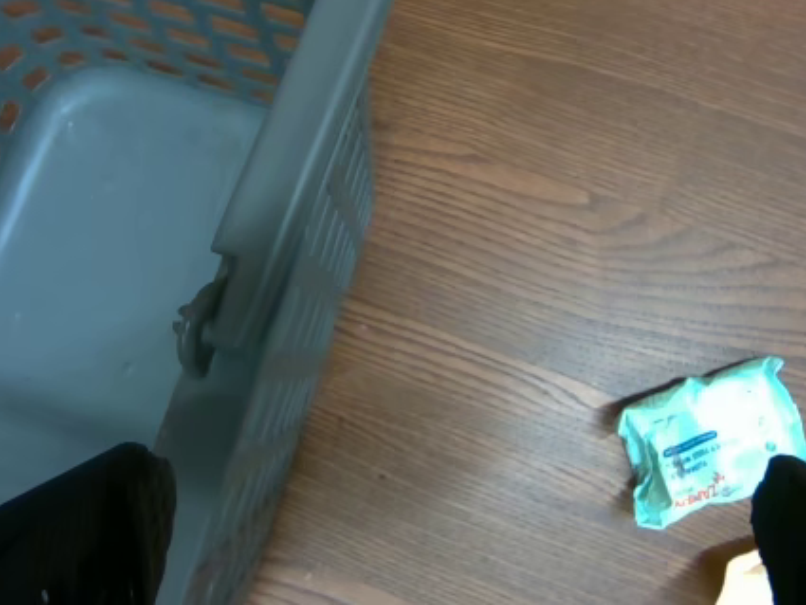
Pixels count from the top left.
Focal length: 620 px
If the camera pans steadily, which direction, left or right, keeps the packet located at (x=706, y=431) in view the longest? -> Right.
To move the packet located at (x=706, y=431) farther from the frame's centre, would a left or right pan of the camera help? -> Left.
